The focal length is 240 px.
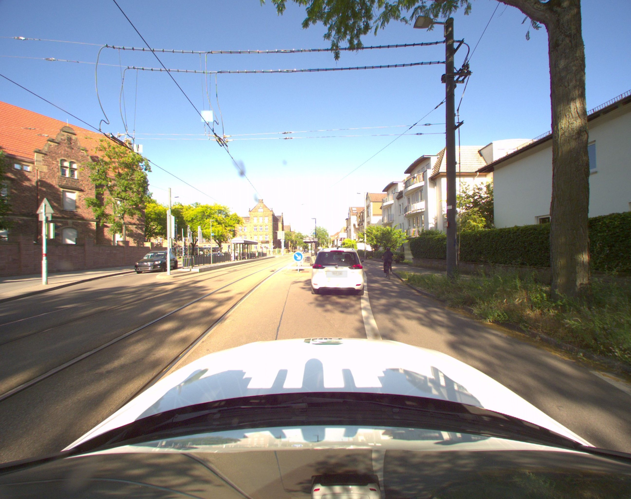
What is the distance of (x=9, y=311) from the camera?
6554 mm

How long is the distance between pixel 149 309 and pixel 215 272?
1214 centimetres

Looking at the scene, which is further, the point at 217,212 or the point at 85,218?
the point at 217,212

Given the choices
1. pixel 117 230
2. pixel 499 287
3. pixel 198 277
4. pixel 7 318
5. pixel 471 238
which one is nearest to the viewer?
pixel 499 287

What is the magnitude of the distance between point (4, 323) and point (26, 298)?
177 inches

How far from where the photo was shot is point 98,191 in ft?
101

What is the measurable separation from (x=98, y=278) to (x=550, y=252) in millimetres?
21010

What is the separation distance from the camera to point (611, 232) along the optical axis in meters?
6.35

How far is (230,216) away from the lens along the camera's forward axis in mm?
59366

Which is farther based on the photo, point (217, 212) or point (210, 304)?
point (217, 212)

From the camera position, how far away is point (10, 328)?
5091 mm

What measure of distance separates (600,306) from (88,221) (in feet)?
151

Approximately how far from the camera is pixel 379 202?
49610 mm

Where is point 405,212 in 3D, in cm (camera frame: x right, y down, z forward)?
(1046, -425, 2871)

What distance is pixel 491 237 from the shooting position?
10.5 m

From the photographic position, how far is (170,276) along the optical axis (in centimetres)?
1408

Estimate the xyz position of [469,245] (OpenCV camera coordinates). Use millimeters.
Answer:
(7610, -102, 11999)

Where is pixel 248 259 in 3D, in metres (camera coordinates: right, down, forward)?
(-10.78, 1.68, 35.90)

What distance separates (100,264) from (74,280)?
1070 cm

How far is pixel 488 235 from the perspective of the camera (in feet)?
35.4

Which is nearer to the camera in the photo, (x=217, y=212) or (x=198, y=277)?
(x=198, y=277)

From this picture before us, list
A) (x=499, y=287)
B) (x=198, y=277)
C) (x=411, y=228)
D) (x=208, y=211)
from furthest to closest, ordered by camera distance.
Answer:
(x=208, y=211) → (x=411, y=228) → (x=198, y=277) → (x=499, y=287)

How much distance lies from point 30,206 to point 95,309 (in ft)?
117
